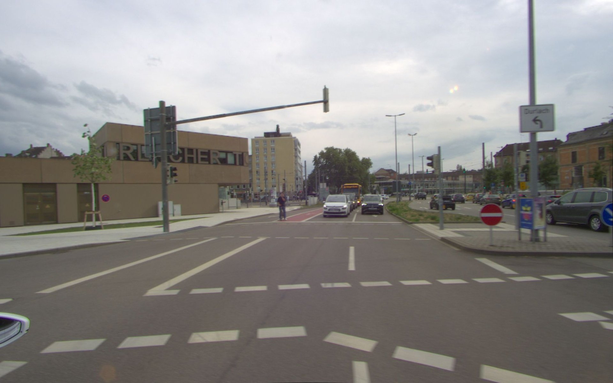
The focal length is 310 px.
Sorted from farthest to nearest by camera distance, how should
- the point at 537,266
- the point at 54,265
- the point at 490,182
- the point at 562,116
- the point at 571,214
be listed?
the point at 490,182 > the point at 571,214 > the point at 562,116 > the point at 54,265 > the point at 537,266

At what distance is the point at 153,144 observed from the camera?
16.0m

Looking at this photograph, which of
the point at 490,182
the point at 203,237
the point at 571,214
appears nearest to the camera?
the point at 203,237

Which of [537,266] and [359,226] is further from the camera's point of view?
[359,226]

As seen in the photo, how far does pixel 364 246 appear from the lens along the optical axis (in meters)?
9.38

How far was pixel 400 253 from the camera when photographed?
827 cm

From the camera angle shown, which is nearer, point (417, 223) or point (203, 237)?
point (203, 237)

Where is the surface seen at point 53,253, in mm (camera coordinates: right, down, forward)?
(-7733, 1647, 9580)

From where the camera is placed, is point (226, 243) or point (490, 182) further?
point (490, 182)

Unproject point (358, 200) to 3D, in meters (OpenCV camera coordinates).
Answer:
(6.93, 0.43, 42.25)

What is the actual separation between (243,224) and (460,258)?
13.1m

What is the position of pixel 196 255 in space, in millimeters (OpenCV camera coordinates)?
(-2857, 1439, 8086)

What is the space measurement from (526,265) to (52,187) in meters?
28.4

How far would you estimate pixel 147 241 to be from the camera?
38.3ft

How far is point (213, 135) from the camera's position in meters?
30.8

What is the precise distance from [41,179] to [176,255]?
2108 centimetres

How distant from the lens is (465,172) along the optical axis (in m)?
61.5

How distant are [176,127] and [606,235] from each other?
18.7 m

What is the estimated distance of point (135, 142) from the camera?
26.2m

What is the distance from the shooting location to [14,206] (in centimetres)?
2121

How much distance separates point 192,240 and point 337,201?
535 inches

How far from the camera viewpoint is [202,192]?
3002cm

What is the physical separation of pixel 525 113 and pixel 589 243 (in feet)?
13.1
